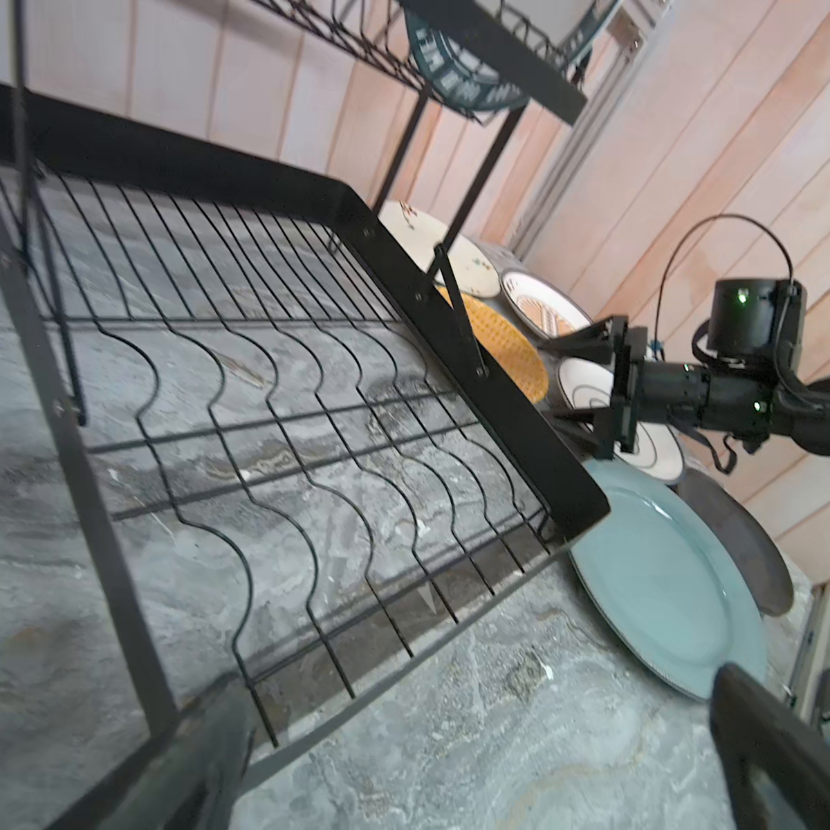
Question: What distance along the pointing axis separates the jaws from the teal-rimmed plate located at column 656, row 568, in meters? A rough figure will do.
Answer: 0.27 m.

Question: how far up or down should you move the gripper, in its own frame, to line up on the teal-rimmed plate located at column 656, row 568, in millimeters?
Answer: 213 mm down.

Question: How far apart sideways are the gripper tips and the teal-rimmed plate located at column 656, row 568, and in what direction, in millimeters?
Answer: 167 mm right.

